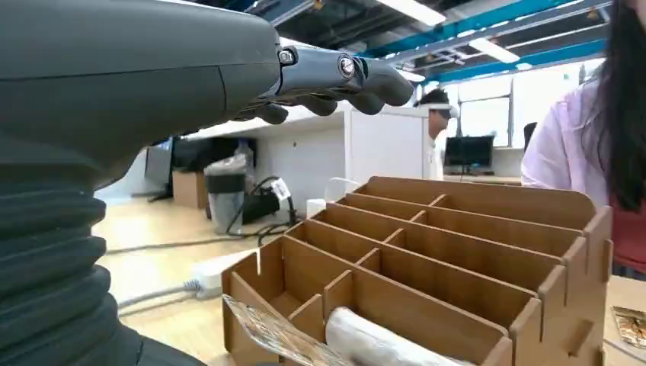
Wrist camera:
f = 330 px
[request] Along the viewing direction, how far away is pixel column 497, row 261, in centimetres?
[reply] Pixel column 497, row 261 lies at roughly 16.9 centimetres from the camera.
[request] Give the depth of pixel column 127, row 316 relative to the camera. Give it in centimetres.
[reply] The depth of pixel column 127, row 316 is 31.7 centimetres.
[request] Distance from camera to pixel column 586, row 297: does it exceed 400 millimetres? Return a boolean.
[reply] False
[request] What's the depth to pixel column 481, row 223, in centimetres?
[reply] In camera coordinates, pixel column 481, row 223 has a depth of 20.2 centimetres.
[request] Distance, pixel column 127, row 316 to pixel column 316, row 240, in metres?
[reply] The direct distance between pixel column 127, row 316 and pixel column 316, row 240 works out to 0.207 metres.
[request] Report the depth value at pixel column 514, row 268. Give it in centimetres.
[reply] Pixel column 514, row 268 lies at roughly 16.2 centimetres from the camera.
